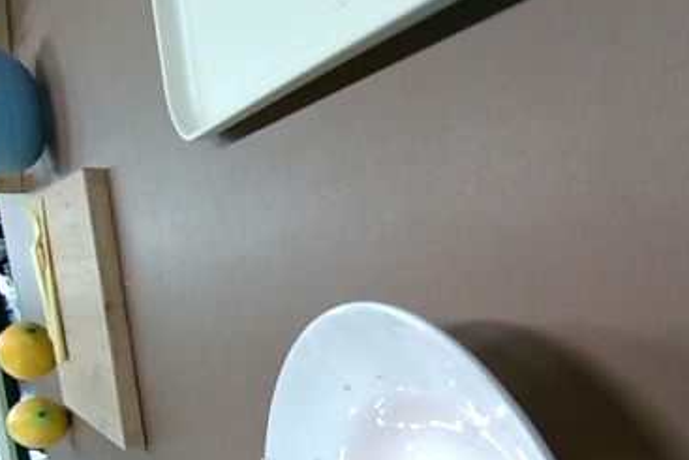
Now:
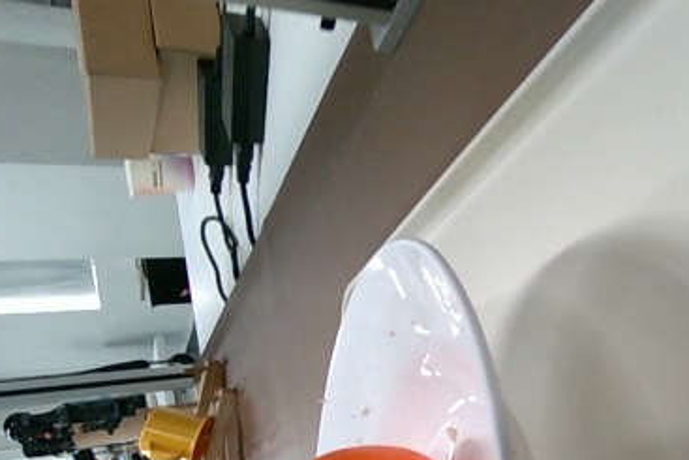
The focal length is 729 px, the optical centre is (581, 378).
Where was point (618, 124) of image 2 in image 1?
out of view
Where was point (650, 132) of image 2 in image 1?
out of view
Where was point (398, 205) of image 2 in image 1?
out of view
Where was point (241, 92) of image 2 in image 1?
out of view
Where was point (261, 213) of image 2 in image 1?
out of view
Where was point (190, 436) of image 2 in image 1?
out of view
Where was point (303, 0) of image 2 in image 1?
out of view
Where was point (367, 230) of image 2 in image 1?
out of view
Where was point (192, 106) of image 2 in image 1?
out of view
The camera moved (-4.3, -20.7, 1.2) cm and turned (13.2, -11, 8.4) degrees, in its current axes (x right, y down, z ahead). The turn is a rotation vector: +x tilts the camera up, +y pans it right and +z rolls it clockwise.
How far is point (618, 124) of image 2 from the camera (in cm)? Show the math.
Same point in image 1: out of view, so can't triangulate
Estimated depth ≈ 22.3 cm
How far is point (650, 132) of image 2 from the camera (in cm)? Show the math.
Same point in image 1: out of view, so can't triangulate
Estimated depth ≈ 21.2 cm
